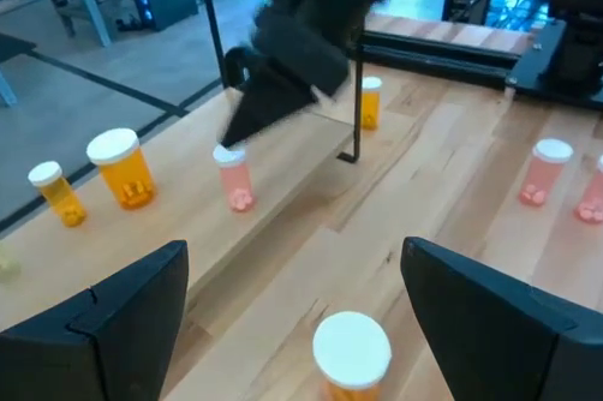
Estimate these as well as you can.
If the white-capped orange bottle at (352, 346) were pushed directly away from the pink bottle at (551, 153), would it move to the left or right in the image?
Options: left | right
left
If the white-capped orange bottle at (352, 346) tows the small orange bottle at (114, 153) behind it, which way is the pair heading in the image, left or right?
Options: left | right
right
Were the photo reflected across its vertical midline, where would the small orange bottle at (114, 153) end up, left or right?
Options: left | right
right
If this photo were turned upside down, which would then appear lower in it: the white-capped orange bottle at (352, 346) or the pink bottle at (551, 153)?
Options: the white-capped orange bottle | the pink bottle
the pink bottle
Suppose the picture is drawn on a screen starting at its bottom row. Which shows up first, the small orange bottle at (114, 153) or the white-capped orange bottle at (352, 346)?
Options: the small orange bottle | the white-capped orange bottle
the white-capped orange bottle
